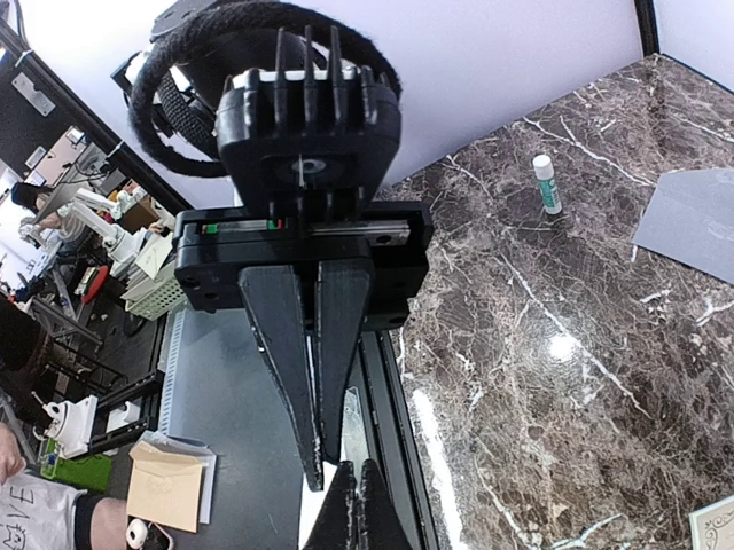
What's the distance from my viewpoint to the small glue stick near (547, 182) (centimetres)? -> 44.6cm
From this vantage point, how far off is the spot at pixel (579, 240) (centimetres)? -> 44.3cm
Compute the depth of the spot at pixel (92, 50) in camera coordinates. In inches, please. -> 18.5in
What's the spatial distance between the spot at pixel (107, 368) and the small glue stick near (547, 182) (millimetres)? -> 3018mm
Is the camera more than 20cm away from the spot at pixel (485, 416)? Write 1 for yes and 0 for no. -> 1
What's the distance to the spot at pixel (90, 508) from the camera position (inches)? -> 27.2in
